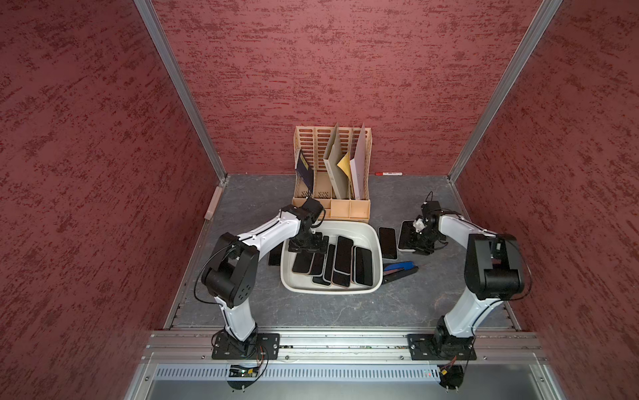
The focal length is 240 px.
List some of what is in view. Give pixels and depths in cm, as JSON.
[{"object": "beige plastic file organizer", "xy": [333, 207], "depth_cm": 104.3}]
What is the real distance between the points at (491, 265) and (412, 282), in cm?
42.7
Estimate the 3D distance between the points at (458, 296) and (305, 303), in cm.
54.9
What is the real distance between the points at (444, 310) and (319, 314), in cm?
43.2
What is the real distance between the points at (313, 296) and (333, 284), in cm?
8.4
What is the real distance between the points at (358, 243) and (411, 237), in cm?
21.6
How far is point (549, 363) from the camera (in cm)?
73.5
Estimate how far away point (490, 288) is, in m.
0.493
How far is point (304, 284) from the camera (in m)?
0.876
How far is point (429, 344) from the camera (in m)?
0.746
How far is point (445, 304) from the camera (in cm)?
84.6
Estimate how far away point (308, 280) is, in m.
0.888
